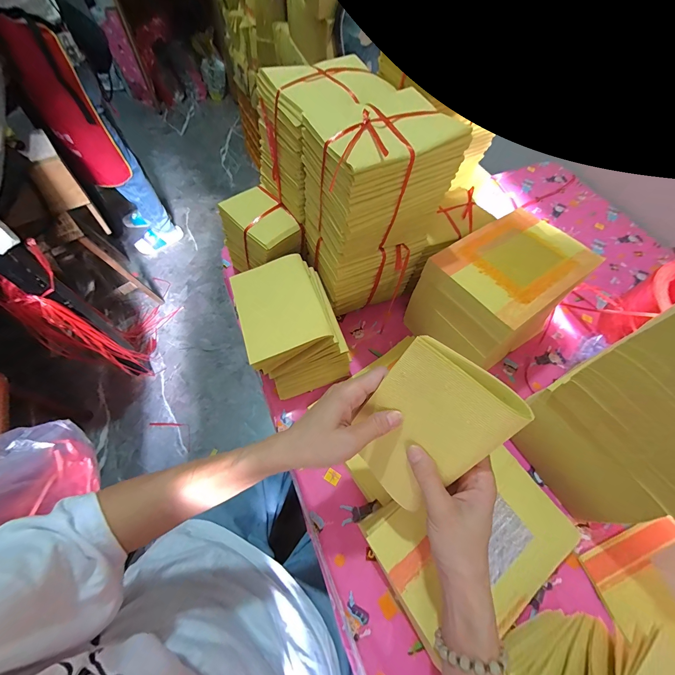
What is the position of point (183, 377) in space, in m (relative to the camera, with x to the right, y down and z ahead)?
(-0.655, 0.169, 1.274)

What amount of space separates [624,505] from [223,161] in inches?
87.86

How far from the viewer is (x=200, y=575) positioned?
0.465 meters

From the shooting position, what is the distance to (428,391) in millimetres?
261

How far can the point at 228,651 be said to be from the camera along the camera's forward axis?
0.368 m

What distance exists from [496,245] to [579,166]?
3.121 feet

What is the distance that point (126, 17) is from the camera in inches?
64.17

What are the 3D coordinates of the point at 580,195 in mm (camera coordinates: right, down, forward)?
(652, -381, 805)

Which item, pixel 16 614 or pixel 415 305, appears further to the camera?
pixel 415 305

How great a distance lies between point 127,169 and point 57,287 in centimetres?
68.5

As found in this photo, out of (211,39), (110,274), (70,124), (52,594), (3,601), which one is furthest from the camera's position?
(211,39)

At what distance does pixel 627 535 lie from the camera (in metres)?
0.420

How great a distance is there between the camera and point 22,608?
0.208 meters

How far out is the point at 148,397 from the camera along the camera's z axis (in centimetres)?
121.8

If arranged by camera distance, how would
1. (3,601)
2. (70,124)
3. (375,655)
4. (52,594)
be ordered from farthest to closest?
(70,124)
(375,655)
(52,594)
(3,601)

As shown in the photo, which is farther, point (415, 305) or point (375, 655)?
point (415, 305)

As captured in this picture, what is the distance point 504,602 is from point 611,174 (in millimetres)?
1301

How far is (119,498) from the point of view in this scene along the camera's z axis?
0.936ft

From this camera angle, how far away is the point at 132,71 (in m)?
1.885

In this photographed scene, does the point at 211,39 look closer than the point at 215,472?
No

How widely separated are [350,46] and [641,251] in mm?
970

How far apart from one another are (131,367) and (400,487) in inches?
48.24

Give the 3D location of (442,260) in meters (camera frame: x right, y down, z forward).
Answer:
(0.158, -0.115, 0.451)
